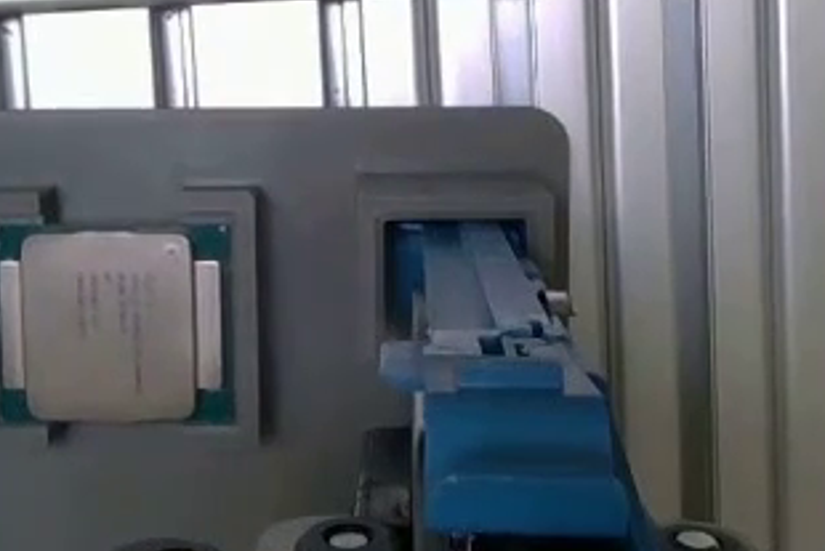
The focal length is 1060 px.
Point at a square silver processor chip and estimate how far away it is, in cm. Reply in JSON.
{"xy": [110, 294], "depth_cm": 22.9}
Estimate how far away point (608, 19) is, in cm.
25.1
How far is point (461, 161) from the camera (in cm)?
24.4
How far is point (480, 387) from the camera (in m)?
0.126
